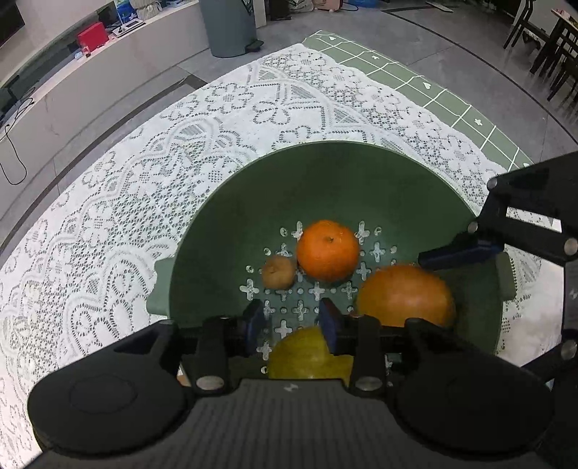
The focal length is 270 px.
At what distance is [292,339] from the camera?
15.4cm

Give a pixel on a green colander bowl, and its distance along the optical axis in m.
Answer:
(325, 180), 0.194 m

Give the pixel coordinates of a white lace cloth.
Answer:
[162,180]

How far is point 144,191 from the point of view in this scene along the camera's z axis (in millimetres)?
263

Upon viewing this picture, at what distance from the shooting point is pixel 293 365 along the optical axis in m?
0.14

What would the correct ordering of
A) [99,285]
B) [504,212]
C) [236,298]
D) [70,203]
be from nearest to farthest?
[504,212] → [236,298] → [99,285] → [70,203]

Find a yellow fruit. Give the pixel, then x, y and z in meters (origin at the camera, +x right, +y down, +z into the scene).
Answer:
[307, 355], at (0.010, 0.064, 0.141)

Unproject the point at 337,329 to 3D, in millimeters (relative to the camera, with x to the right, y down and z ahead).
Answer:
(20, 37, 107)

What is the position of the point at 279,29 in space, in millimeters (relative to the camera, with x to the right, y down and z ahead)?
(-66, -1245, 1220)

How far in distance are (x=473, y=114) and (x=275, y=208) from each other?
347mm

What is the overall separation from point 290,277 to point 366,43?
4.948 feet

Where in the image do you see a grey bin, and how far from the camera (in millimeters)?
(227, 25), 926 millimeters

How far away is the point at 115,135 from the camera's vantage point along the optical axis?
35.85 inches

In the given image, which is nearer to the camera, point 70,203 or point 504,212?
point 504,212

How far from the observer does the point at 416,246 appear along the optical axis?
20.1cm

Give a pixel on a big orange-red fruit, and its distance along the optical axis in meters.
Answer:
(404, 295), 0.149 meters

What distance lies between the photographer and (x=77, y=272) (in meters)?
0.23

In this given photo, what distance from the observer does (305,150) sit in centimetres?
17.3

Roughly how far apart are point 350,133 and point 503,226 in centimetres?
22.0

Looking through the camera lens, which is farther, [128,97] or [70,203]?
[128,97]

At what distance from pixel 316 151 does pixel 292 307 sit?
12.0cm

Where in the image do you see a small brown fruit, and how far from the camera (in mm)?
[278, 272], 199 mm

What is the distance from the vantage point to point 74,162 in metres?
0.87
